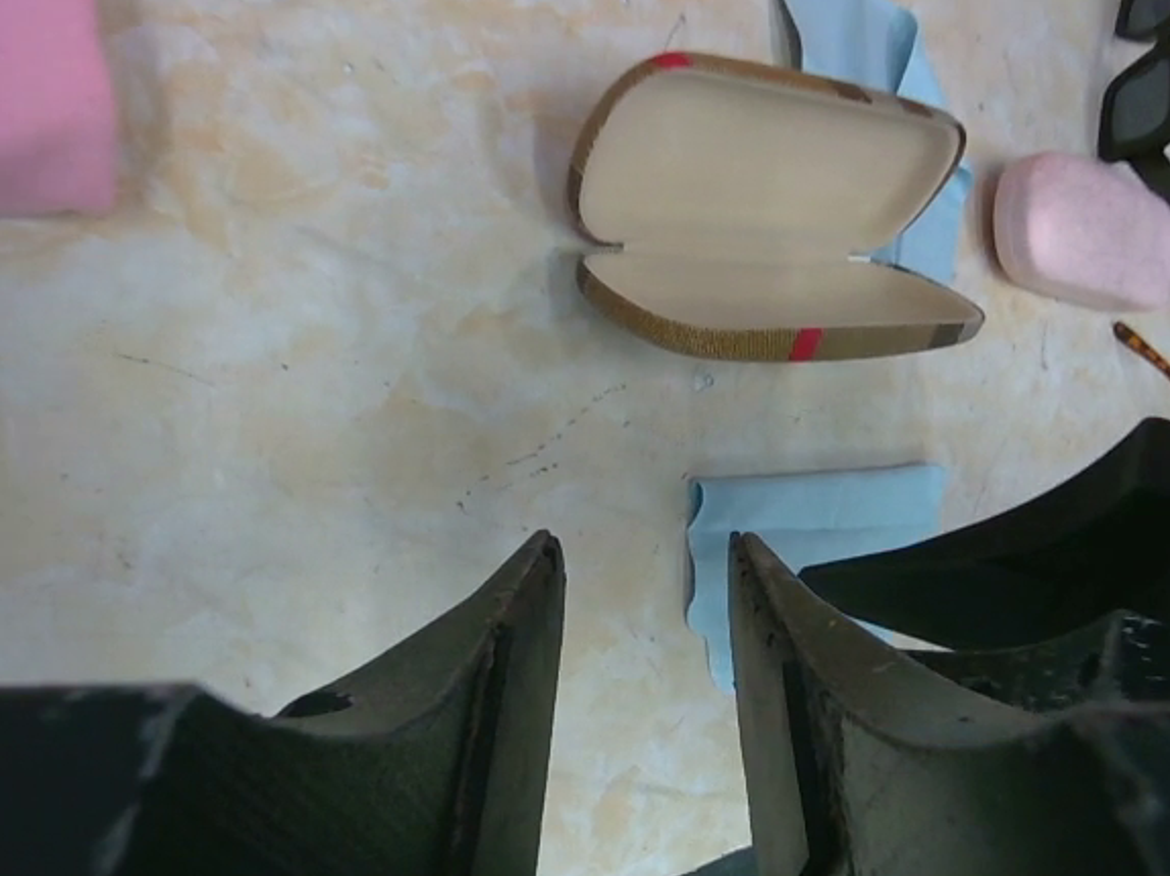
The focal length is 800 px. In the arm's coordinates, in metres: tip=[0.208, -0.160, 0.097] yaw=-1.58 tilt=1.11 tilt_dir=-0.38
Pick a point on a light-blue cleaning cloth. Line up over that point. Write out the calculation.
Light-blue cleaning cloth: at (851, 512)
Going straight down, the gripper lands at: (465, 551)
Gap right in the image ≈ 0.161 m
Gap up in the image ≈ 0.014 m
Image right, in the arm's axes = (cos(yaw), sin(yaw)) = (cos(-1.58), sin(-1.58)) = (-0.009, -1.000)
Image up, in the arm's axes = (-sin(yaw), cos(yaw)) = (1.000, -0.009)
Move = gap right × image right + gap up × image up = 0.161 × (-0.009, -1.000) + 0.014 × (1.000, -0.009) = (0.013, -0.161) m
New position = tip + move = (0.208, -0.160) + (0.013, -0.161) = (0.221, -0.321) m
Distance to move = √(0.013² + (-0.161)²) = 0.162 m
Lined up before moving (within 0.02 m)? 0.162 ≥ 0.02, so no
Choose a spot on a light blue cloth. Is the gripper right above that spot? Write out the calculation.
Light blue cloth: at (857, 37)
Going straight down, the gripper lands at: (465, 551)
Gap right in the image ≈ 0.163 m
Gap up in the image ≈ 0.213 m
Image right, in the arm's axes = (cos(yaw), sin(yaw)) = (cos(-1.58), sin(-1.58)) = (-0.009, -1.000)
Image up, in the arm's axes = (-sin(yaw), cos(yaw)) = (1.000, -0.009)
Move = gap right × image right + gap up × image up = 0.163 × (-0.009, -1.000) + 0.213 × (1.000, -0.009) = (0.212, -0.165) m
New position = tip + move = (0.208, -0.160) + (0.212, -0.165) = (0.420, -0.325) m
Distance to move = √(0.212² + (-0.165)²) = 0.269 m
Lined up (within 0.02 m)? 0.269 ≥ 0.02, so no
